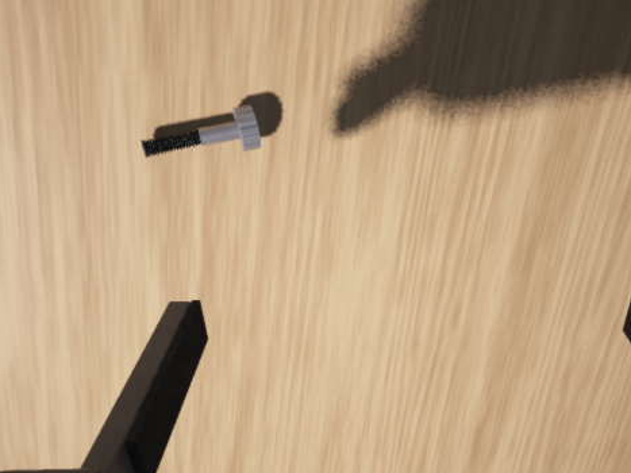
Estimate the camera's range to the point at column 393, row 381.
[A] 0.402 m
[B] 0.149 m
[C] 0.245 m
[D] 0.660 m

[C]

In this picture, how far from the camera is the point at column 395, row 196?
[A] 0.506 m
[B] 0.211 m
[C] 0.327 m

[B]

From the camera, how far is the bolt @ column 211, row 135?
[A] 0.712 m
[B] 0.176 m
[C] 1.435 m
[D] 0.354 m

[B]

